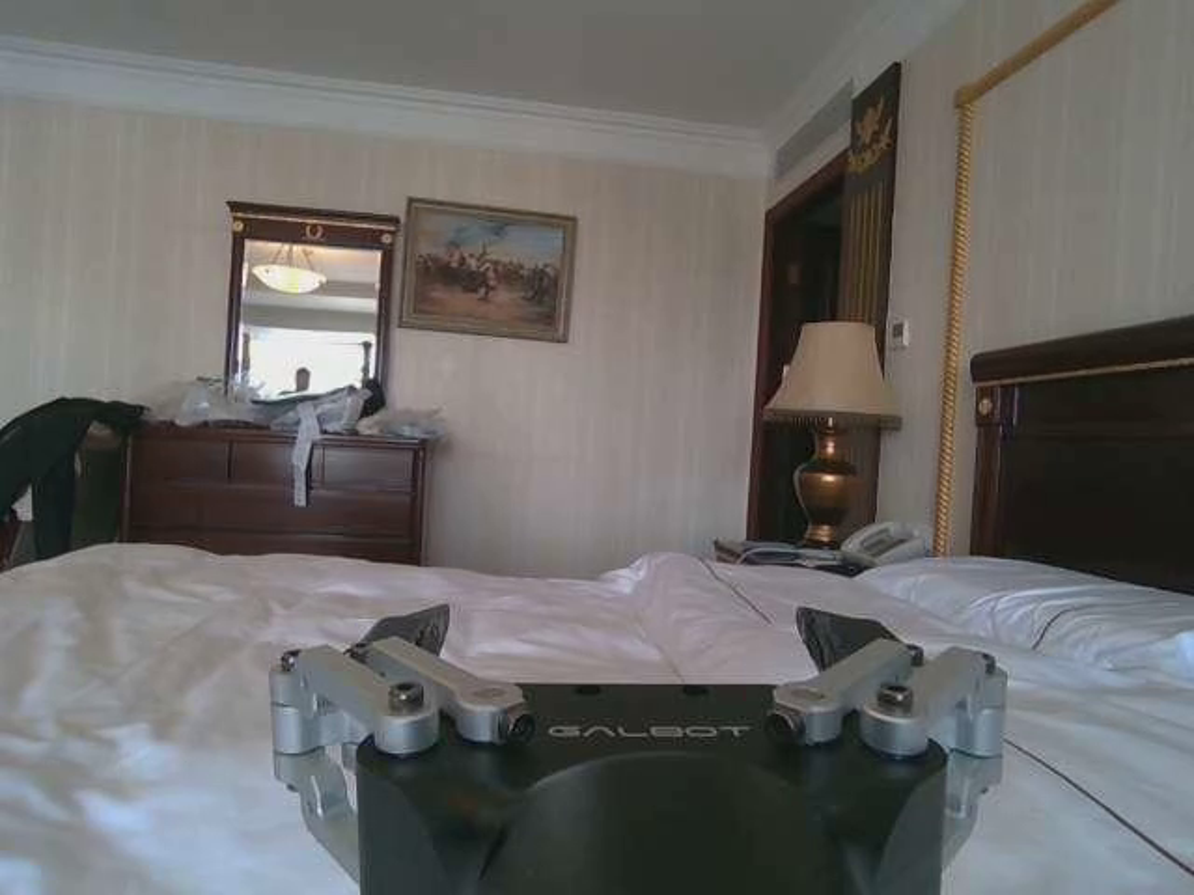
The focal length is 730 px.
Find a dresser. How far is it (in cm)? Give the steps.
Pixel: (209, 489)
Endpoints: (126, 483), (424, 503)
Size in pixels = √((424 - 126)² + (503 - 483)²) = 299 px
Real size ≈ 116.2 cm
Depth = focal length · real size / size in pixels = 730 · 116.2 / 299 = 283.7 cm
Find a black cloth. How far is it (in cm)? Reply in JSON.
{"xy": [40, 442], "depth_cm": 249.1}
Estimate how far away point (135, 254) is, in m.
3.295
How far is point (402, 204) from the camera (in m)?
3.470
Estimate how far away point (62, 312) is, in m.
3.252
